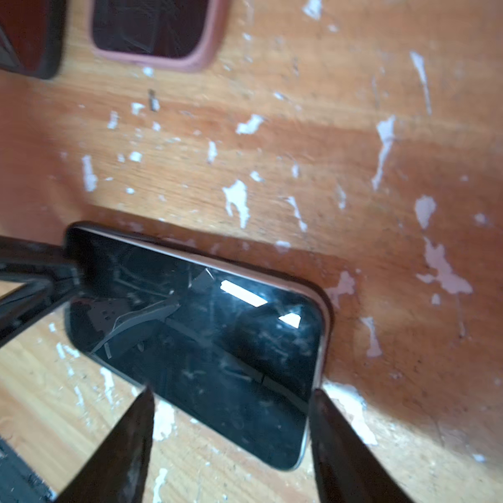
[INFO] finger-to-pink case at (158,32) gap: 0.143 m
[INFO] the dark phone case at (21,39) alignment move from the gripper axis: 0.120 m left, 0.113 m up
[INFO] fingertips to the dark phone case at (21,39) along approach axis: 0.137 m
